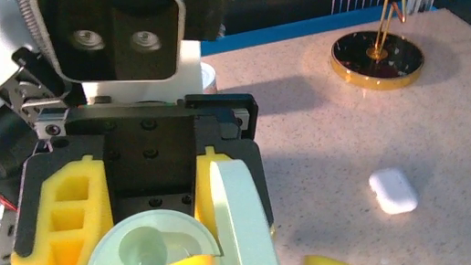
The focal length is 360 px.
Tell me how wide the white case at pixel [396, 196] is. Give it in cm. Roughly 4.4 centimetres.
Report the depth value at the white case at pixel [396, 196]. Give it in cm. Roughly 41.1 centimetres.
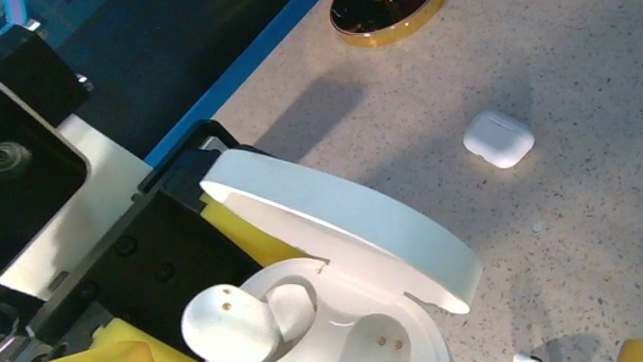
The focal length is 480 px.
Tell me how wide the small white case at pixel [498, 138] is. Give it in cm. Roughly 5.6 centimetres.
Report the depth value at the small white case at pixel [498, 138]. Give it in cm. Roughly 41.2 centimetres.
